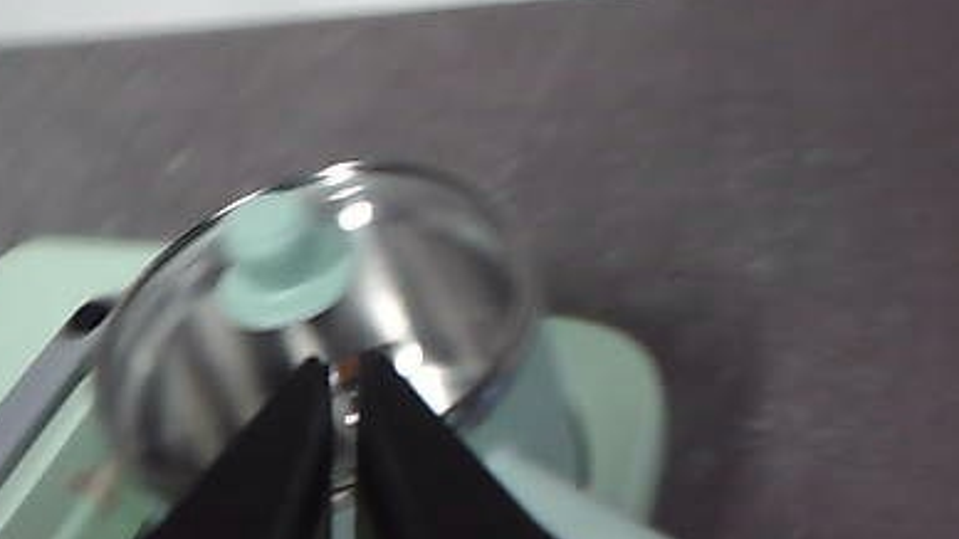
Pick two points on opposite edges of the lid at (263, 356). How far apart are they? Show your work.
Physical size ≈ 14.9 cm
Opposite edges: (111, 434), (505, 233)
Apparent size = sqrt((505 - 111)^2 + (434 - 233)^2) = 442 px
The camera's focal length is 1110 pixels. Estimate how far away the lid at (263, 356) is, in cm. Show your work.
Distance from the camera = focal length * physical size / apparent size = 1110 * 14.9 / 442 = 37.4 cm
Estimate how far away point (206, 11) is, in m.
0.965
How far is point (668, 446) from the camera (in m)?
0.464
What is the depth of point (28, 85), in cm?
98.1
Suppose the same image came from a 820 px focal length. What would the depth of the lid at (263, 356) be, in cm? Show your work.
Distance from the camera = focal length * physical size / apparent size = 820 * 14.9 / 442 = 27.6 cm
